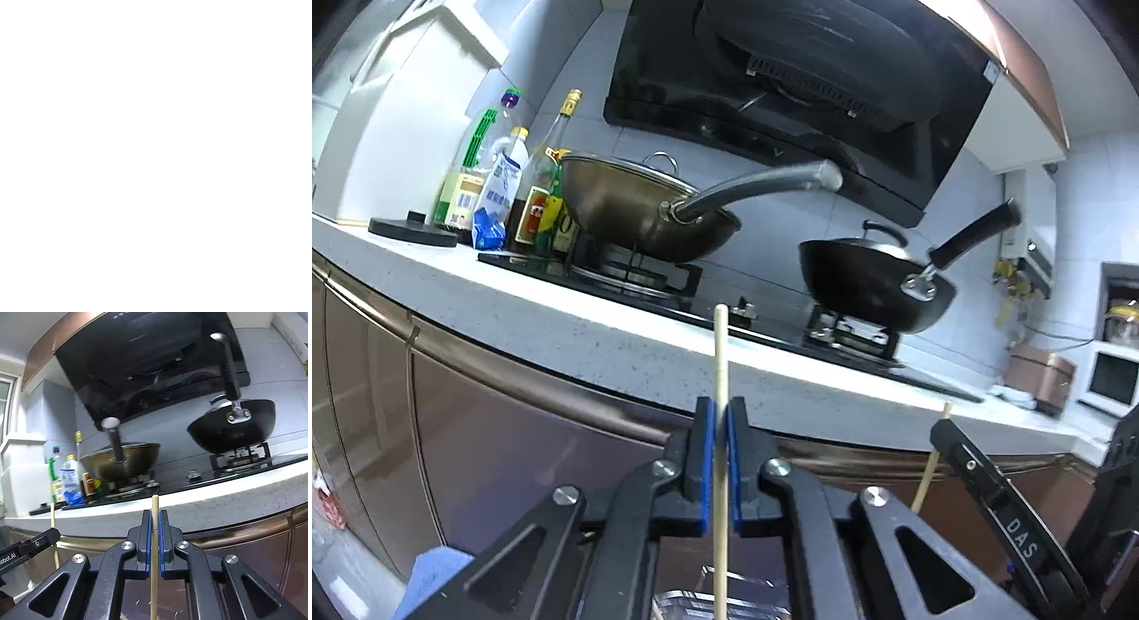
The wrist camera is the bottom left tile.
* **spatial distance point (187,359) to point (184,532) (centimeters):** 70.5
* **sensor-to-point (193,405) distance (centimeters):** 74.3
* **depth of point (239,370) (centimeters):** 56.6
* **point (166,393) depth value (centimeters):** 70.6
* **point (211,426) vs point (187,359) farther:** point (187,359)
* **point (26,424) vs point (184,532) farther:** point (26,424)
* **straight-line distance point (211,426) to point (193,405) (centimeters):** 42.0
